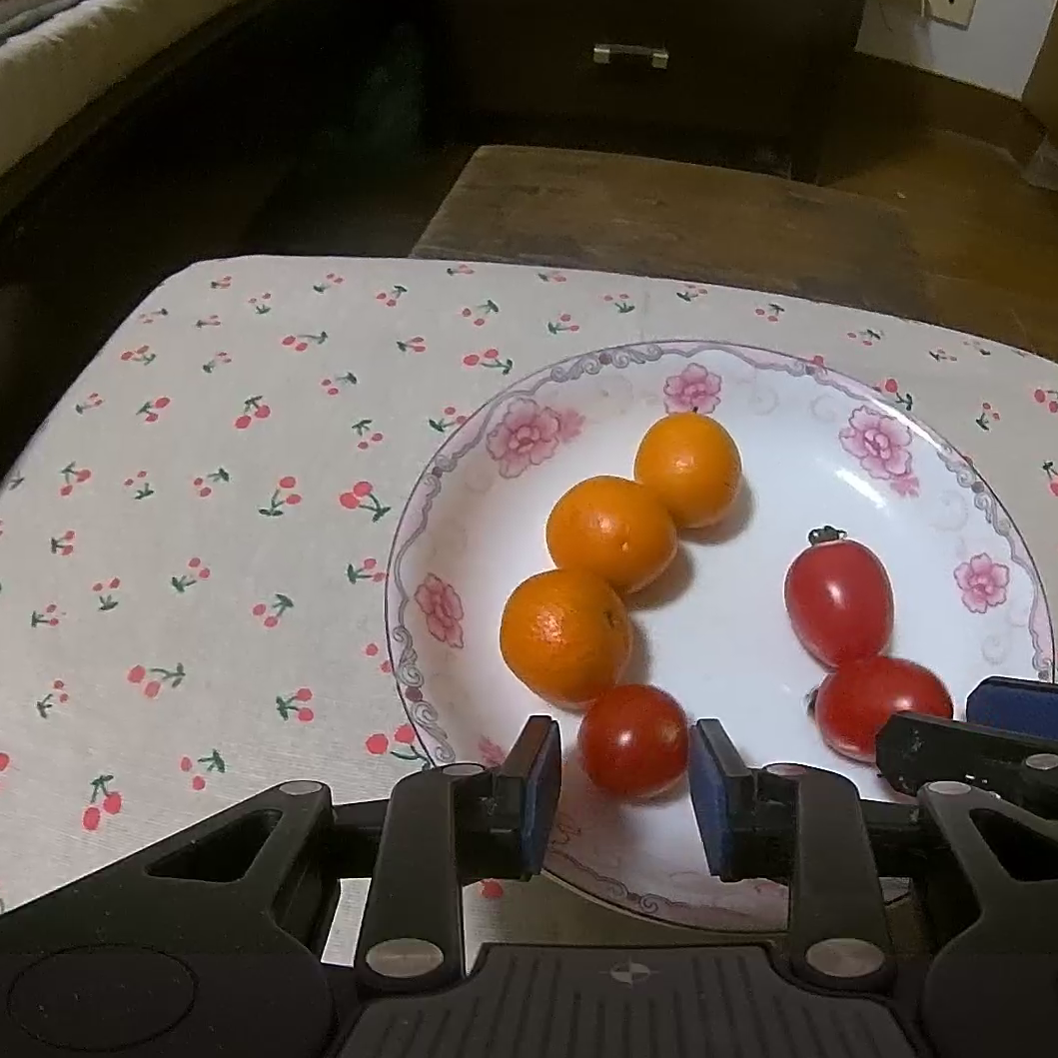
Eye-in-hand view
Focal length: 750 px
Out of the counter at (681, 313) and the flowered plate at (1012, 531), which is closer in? the flowered plate
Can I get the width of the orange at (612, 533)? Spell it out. thirty-six millimetres
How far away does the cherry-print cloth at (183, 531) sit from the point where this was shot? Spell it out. two hundred twenty-two millimetres
